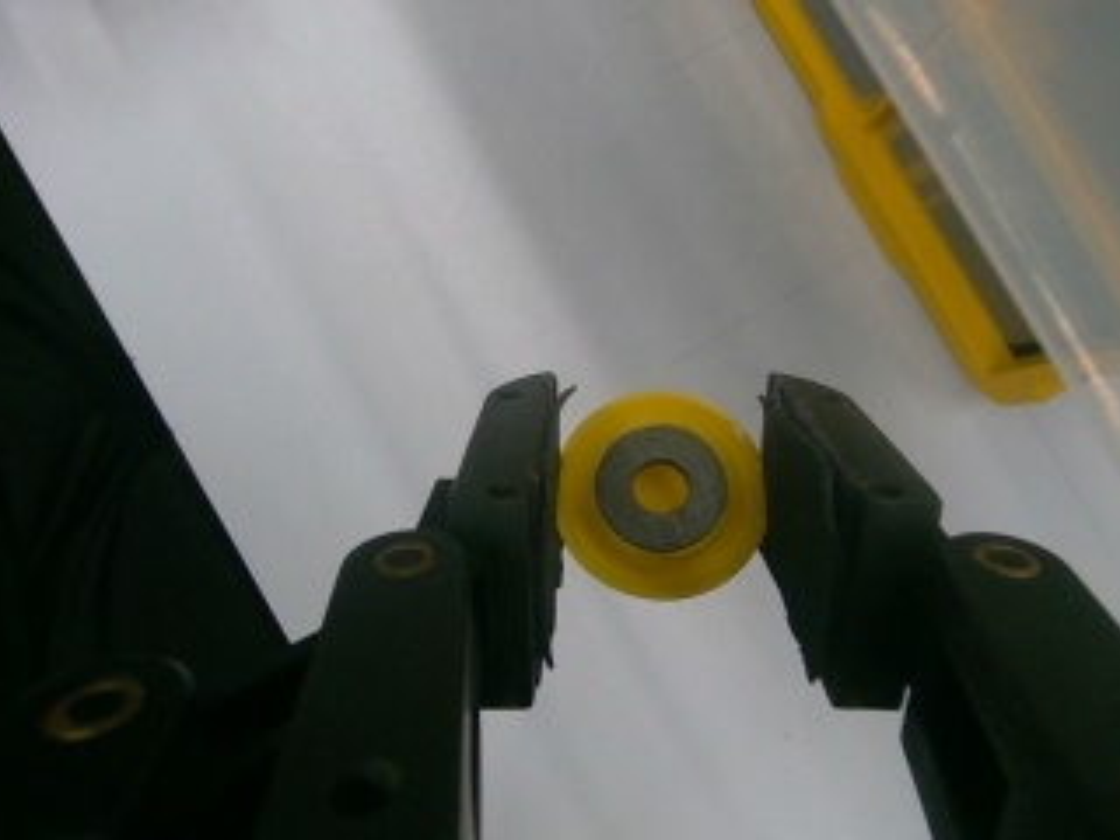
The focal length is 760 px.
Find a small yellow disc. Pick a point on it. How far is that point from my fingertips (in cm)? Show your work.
Where the fingertips would meet: pixel (660, 478), depth ~ 11.2 cm
Small yellow disc: pixel (659, 505), depth ~ 9.8 cm
Forward = object depth - fingertip depth = 9.8 - 11.2 = -1.4 cm
Right of the fingertips ~ -0.1 cm
Down from the fingertips ~ 0.3 cm
Straight-line distance = sqrt(forward**2 + right**2 + down**2) = sqrt((-1.4)**2 + (-0.1)**2 + 0.3**2) = 1.4 cm
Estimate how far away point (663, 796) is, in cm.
34.2
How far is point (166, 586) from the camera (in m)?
0.40
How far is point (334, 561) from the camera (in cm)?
34.3
